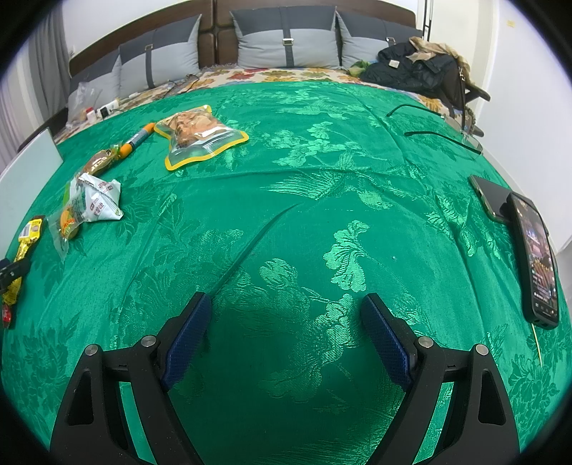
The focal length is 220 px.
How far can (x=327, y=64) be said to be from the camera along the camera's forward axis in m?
0.909

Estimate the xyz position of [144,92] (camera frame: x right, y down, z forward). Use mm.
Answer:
(-776, -810, 854)

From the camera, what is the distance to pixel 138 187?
0.189m

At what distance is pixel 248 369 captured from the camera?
9.6 cm

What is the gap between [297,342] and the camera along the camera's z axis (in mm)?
105

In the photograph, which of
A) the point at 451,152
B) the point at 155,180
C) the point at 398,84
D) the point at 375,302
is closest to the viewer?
the point at 375,302

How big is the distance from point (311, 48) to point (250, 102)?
3.100 ft

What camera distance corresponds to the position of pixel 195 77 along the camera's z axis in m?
0.851

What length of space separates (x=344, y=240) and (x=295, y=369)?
87 mm

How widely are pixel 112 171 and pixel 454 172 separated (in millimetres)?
437

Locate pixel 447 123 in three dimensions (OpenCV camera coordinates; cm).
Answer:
(33.9, -23.4, 31.3)

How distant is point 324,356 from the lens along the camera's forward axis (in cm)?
9.9

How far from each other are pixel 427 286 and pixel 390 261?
0.031 metres

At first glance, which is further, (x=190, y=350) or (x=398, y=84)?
(x=398, y=84)

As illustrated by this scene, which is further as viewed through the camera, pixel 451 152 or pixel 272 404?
pixel 451 152

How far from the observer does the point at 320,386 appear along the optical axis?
0.090 meters

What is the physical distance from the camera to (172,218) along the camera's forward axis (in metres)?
0.160

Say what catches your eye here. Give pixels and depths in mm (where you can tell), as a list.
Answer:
- yellow-rimmed pouch (200, 138): 213 mm
- dark smartphone (536, 258)
